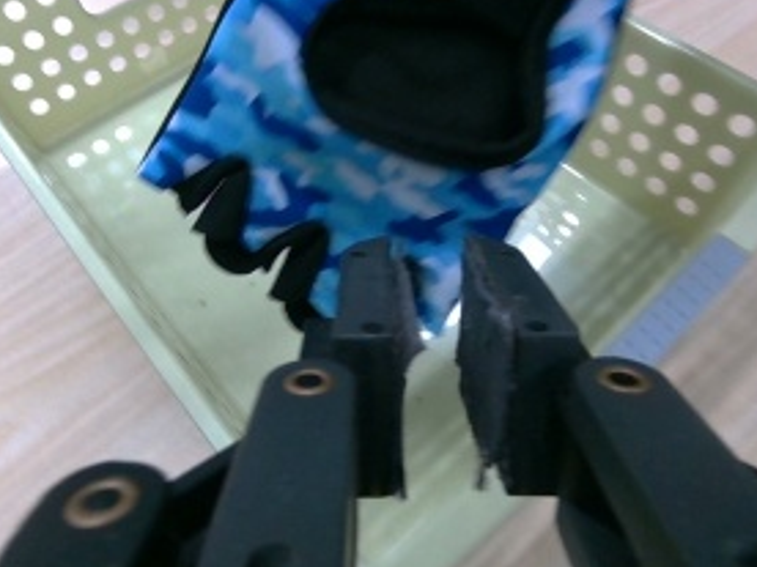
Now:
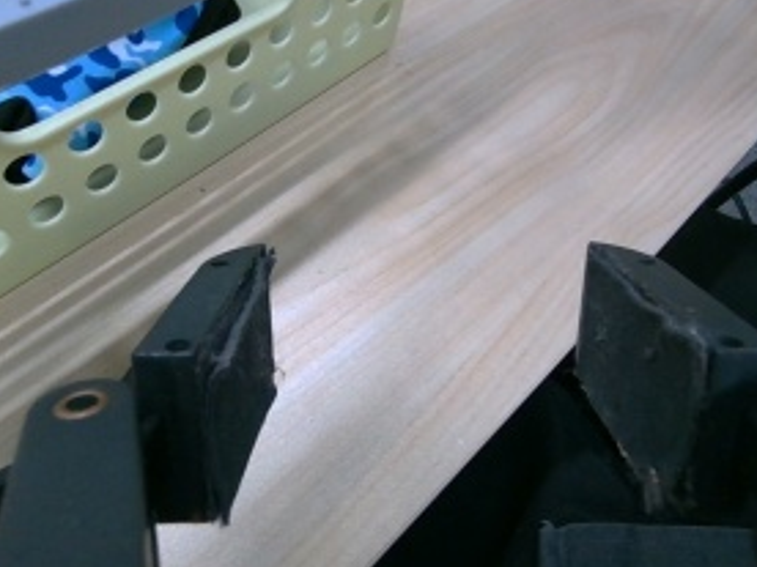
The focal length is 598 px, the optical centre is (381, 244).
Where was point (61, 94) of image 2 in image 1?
hidden
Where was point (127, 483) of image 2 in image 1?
on the gripper
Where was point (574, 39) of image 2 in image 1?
out of view
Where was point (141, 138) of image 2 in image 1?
hidden
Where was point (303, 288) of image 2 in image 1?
hidden
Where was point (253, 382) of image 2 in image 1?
on the gripper
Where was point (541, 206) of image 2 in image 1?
out of view
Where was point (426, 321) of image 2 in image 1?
out of view
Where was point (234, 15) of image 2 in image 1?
hidden
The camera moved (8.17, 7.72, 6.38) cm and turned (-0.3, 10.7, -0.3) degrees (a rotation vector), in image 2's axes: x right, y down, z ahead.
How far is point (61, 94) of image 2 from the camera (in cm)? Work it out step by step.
In image 1: hidden, so can't triangulate
Estimated depth ≈ 16.2 cm
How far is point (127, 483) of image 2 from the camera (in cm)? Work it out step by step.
In image 1: it moves with the camera, so can't triangulate
Estimated depth ≈ 5.6 cm
